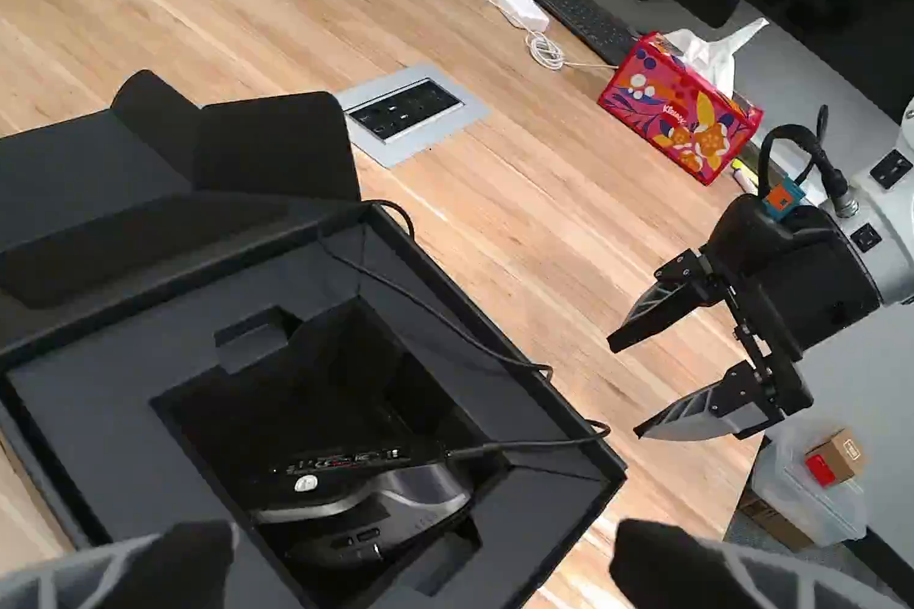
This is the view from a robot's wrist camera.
length of the red floral tissue box at x=658, y=97:
22 cm
estimated depth of the red floral tissue box at x=658, y=97:
88 cm
the red floral tissue box at x=658, y=97 width, estimated:
12 cm
